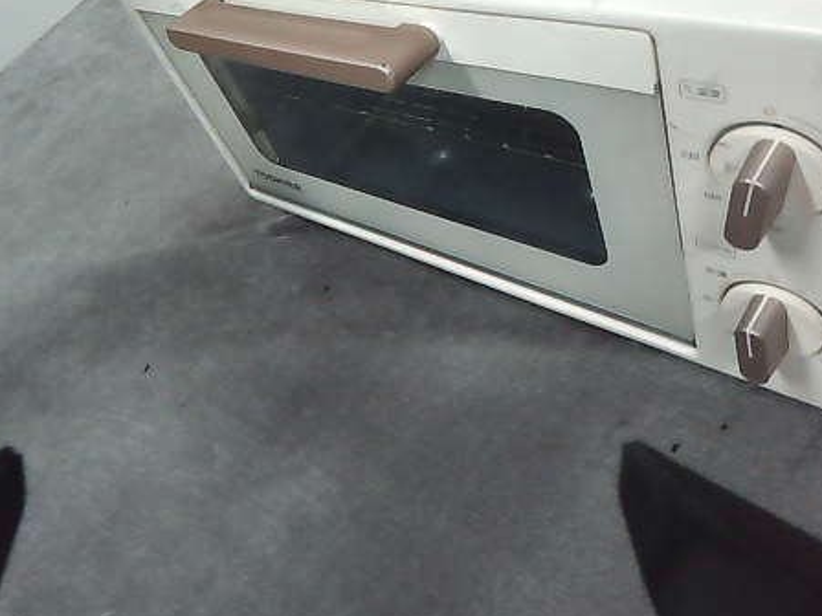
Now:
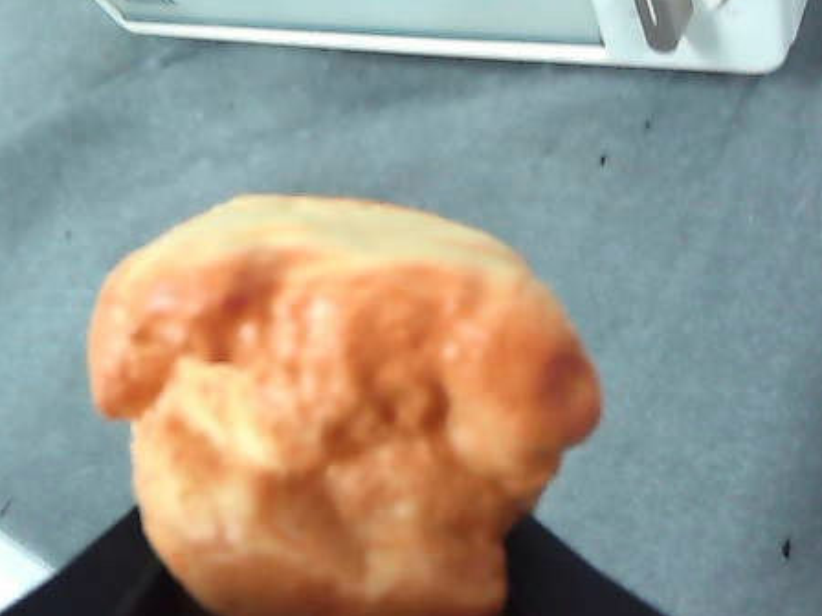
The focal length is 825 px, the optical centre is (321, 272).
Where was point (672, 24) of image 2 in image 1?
[767, 362]
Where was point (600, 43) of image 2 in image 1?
[693, 343]
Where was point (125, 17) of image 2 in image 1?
[251, 185]
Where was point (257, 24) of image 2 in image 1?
[370, 226]
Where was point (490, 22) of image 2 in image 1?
[590, 294]
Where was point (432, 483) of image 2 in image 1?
moved
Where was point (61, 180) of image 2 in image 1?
[153, 313]
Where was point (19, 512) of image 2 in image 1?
out of view
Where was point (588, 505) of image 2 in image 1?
out of view
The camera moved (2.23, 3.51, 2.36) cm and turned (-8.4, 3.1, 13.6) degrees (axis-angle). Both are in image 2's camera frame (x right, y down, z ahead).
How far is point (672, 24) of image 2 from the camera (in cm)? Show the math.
Match in image 1: (767, 362)
Lens distortion: small
With the camera's turn undone = (767, 362) rotated by (8.4, -3.1, -13.6) degrees = (707, 141)
Parallax in y = 141 - 24 = 117 px
Pixels from centre = 141 - 272 = -131 px
Depth = (focal length * move down - pixels from centre * move ahead) / parallax = (825 * 3.51 - (-131) * 2.36) / 117 = (2895.75 - (-309.16)) / 117 = 3204.91 / 117 = 27.4 cm
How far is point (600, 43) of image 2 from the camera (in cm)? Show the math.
Match in image 1: (693, 343)
Lens distortion: small
With the camera's turn undone = (693, 343) rotated by (8.4, -3.1, -13.6) degrees = (635, 140)
Parallax in y = 140 - 43 = 97 px
Pixels from centre = 140 - 272 = -132 px
Depth = (focal length * move down - pixels from centre * move ahead) / parallax = (825 * 3.51 - (-132) * 2.36) / 97 = (2895.75 - (-311.52)) / 97 = 3207.27 / 97 = 33.1 cm
